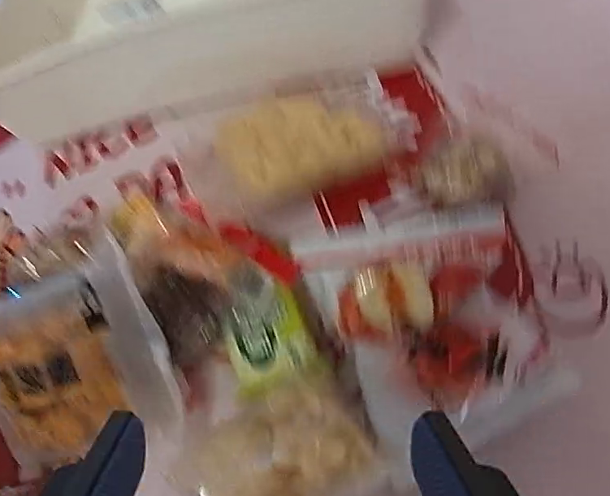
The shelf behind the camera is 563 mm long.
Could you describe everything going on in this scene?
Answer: A blurry view shows an assortment of packaged items that look like snacks, in clear, white, green and orange wrappings, lying on a red and white printed surface. A pale box-like edge runs along the top, and a pinkish surface with a faint drawing is on the right. Two dark gripper tips poke in from the bottom.
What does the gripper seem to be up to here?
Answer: It seems to be moving over a pile of packaged items, perhaps to pick one up.
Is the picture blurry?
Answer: Yes, the whole picture is noticeably blurred.
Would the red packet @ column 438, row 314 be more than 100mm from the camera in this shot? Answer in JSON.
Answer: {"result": true}
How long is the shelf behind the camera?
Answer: 563 mm
